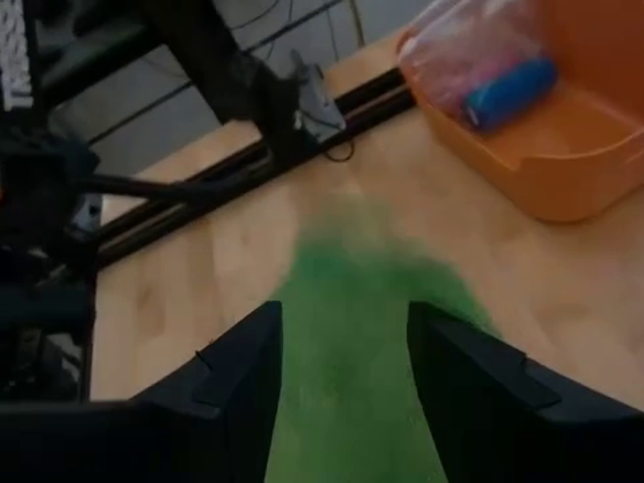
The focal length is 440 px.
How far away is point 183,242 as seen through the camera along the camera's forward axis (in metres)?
0.63

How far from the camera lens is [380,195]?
0.55 m

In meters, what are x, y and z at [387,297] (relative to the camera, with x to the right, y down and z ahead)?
(0.068, 0.059, 0.468)

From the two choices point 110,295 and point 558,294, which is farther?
point 110,295

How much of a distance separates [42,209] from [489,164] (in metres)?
0.40

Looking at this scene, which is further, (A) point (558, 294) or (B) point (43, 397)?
(A) point (558, 294)

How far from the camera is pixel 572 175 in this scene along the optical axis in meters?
0.36

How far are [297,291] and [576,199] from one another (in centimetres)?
29.7

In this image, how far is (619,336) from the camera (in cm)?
37.2

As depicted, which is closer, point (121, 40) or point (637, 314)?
point (637, 314)

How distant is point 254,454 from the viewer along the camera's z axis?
77 millimetres

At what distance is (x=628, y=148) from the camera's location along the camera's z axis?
1.133 ft

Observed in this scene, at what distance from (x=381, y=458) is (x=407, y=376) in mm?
76

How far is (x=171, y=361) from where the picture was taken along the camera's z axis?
0.52 m

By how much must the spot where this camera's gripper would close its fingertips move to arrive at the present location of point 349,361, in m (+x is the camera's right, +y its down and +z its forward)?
(0.022, 0.103, 0.334)

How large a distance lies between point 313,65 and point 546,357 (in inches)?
21.74

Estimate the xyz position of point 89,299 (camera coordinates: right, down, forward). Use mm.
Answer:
(-130, 32, 236)

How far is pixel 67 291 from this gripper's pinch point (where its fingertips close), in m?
0.19

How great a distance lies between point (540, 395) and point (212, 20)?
48.7 centimetres

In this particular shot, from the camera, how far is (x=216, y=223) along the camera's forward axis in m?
0.63

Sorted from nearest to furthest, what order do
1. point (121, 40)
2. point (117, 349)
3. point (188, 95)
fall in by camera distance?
1. point (117, 349)
2. point (121, 40)
3. point (188, 95)

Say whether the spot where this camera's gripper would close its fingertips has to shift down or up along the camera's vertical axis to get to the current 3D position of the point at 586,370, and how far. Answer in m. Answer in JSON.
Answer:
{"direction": "down", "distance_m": 0.088}

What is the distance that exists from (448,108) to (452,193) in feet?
0.33

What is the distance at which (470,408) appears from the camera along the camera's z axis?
0.246ft

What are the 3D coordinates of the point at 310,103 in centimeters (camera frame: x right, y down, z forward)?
(-1.8, -20.1, 63.9)

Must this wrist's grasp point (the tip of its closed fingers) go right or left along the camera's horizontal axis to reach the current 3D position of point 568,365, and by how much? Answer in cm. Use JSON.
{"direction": "right", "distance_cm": 20.1}

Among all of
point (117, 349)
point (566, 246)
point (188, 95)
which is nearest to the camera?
point (566, 246)
